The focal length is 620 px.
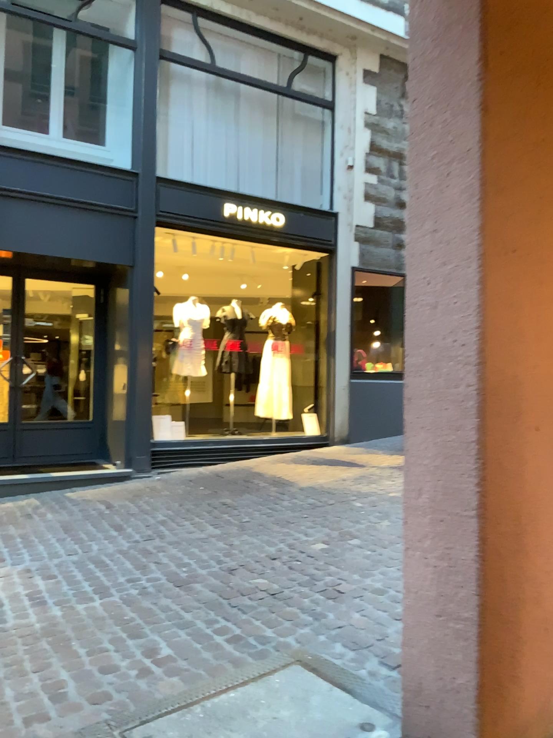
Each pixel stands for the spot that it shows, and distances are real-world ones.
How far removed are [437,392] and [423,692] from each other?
2.90 ft

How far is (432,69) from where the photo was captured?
1889mm

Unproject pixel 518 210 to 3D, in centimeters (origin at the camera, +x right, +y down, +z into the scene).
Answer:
(71, -44, 179)

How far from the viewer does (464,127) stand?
1.79 metres

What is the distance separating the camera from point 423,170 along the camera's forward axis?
6.23 ft

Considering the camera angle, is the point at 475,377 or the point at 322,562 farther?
the point at 322,562

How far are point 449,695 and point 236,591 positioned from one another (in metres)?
1.62

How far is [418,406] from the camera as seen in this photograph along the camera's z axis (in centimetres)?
189

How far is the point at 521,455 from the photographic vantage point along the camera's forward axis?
5.72 feet

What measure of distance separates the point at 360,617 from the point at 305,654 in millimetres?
412

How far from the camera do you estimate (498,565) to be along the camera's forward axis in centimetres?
175

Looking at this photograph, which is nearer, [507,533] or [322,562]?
[507,533]

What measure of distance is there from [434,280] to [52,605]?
2.56 metres

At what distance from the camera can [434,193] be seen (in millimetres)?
1868

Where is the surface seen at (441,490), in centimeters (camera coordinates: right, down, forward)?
(48, 38, 181)

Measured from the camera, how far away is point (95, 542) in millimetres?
4258

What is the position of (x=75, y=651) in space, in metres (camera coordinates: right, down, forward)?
(-0.85, 1.23, 2.62)

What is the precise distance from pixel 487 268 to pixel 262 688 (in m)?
1.68

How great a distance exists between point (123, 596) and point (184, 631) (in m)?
0.59

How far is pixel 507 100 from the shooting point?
1809 millimetres
